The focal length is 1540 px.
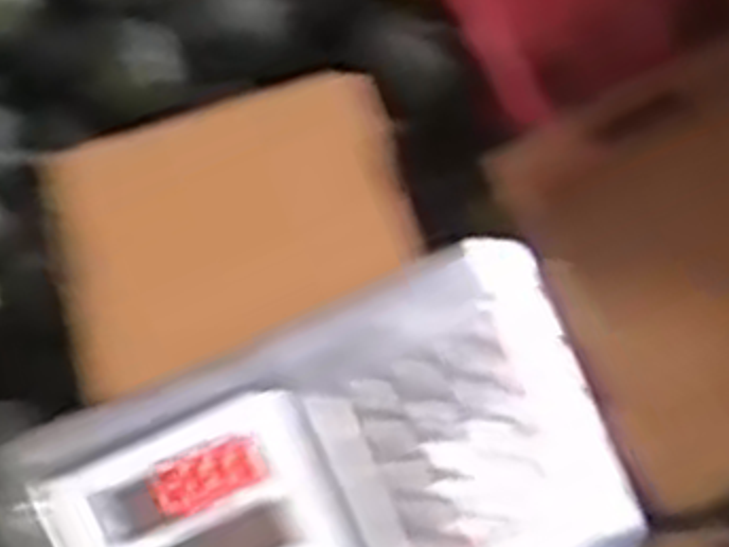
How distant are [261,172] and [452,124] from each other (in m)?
0.179

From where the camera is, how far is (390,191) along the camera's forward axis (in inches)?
42.29

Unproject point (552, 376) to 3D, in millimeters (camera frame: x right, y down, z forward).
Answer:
(86, 47, 699)

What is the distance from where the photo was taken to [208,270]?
1036mm

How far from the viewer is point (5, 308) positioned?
1.121 m

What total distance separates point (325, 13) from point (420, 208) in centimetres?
16.5

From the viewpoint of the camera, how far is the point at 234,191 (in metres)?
1.039

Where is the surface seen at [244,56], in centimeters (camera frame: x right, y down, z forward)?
(-9.2, -16.9, 123.4)

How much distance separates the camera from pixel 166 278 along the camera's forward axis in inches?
40.50

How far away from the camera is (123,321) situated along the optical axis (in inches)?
40.34

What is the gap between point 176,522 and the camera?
66.0 cm

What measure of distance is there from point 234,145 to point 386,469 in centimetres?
40.9

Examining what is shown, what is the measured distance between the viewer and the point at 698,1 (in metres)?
1.049

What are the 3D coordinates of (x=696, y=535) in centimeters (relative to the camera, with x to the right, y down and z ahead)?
(22.8, 18.0, 104.0)

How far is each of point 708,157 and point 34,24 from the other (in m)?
0.545

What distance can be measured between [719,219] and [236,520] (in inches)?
18.32

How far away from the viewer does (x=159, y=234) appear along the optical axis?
1.029m
